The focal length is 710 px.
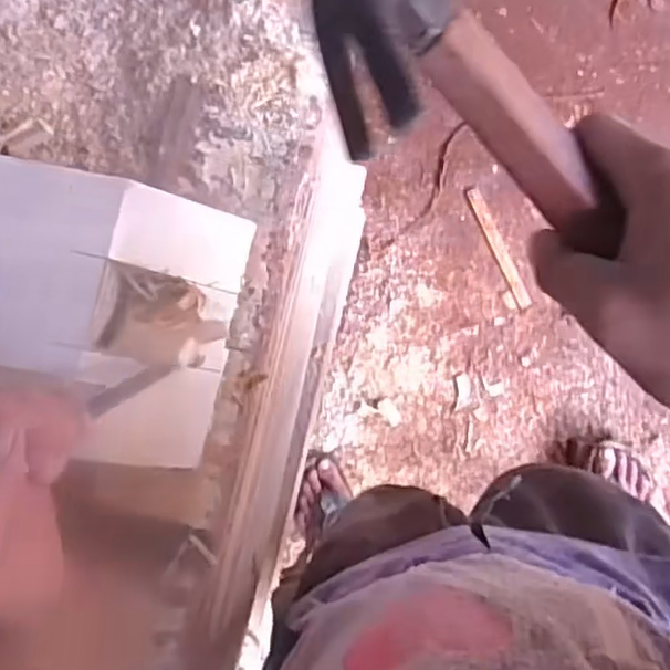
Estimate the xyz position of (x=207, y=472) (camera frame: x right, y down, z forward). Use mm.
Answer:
(-87, 92, 515)

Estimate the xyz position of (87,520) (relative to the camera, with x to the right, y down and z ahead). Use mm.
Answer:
(-166, 122, 514)

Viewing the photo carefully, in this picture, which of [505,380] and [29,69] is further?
[505,380]

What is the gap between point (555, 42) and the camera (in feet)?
4.483

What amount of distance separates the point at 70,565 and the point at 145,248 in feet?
0.718

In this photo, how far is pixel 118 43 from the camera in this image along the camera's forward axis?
1.830ft

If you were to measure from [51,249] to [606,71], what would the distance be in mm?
1247

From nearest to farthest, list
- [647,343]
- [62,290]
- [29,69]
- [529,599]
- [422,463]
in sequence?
[647,343] → [529,599] → [62,290] → [29,69] → [422,463]

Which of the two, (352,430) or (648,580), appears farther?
(352,430)

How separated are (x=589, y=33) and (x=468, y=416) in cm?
80.5

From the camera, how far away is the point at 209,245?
0.492 m

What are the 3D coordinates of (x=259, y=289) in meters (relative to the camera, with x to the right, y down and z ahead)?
(-0.054, -0.035, 0.521)

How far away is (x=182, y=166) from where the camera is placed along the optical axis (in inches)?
20.74

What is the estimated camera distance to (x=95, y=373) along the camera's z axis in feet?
1.487

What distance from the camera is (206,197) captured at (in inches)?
20.53

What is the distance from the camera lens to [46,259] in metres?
0.451

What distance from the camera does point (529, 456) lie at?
132.0 centimetres

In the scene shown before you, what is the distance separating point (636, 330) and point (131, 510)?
15.39 inches

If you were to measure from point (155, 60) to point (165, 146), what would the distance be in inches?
2.86

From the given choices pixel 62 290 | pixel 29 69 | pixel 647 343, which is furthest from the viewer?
pixel 29 69

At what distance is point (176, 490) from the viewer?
51.8 centimetres

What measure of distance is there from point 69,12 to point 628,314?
0.524 metres

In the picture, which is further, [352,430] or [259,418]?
[352,430]
